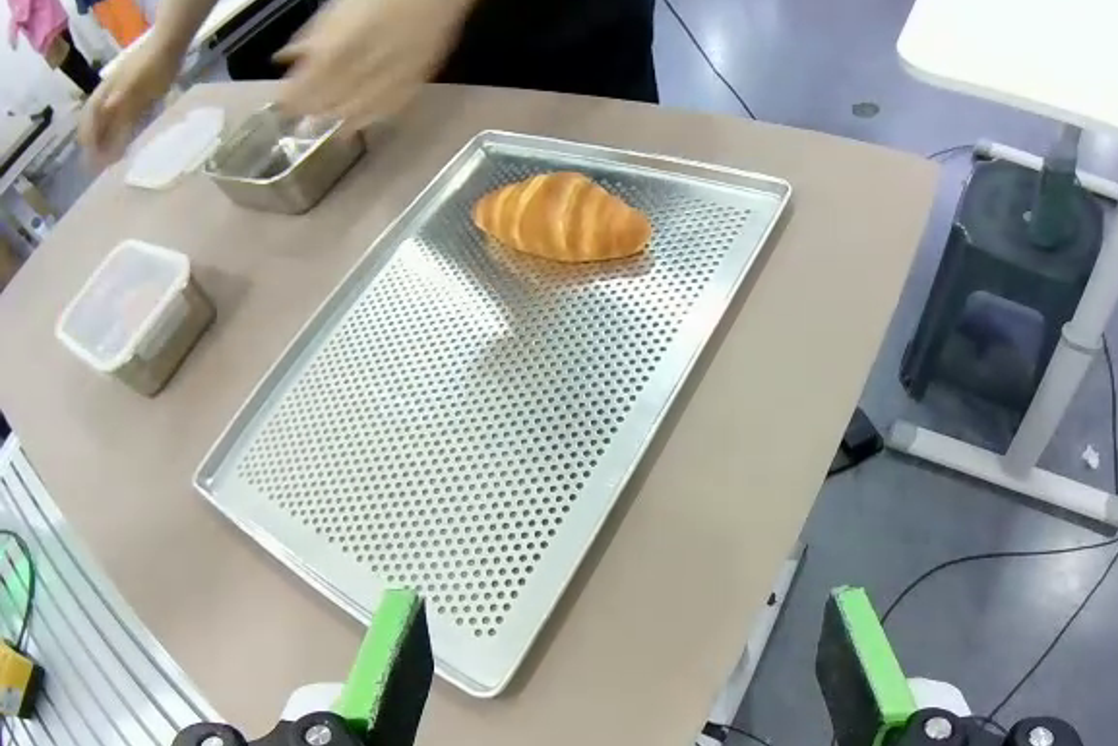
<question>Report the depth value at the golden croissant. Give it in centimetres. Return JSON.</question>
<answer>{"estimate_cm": 47.7}</answer>
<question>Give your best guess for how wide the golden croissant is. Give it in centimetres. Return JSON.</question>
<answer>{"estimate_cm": 6.7}</answer>
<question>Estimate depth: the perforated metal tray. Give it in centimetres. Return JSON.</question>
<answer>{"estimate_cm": 44.1}</answer>
